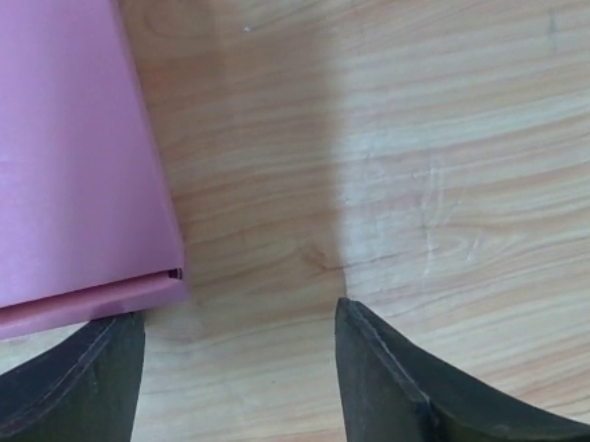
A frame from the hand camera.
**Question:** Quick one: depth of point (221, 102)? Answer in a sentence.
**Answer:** The camera is 13.6 centimetres from point (221, 102).

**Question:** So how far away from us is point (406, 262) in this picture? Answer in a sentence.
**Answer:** It's about 15.6 centimetres away.

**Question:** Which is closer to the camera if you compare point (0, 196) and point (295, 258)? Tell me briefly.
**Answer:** point (0, 196)

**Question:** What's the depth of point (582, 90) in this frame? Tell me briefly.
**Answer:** Looks like 14.9 centimetres.

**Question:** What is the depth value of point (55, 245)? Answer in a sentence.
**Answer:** The depth is 12.1 centimetres.

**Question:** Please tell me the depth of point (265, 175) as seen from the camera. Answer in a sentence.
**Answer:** That's 14.3 centimetres.

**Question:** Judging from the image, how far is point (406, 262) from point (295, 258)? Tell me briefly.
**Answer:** Best guess: 3.0 centimetres.

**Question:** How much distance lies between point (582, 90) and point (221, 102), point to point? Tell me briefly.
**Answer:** About 8.8 centimetres apart.

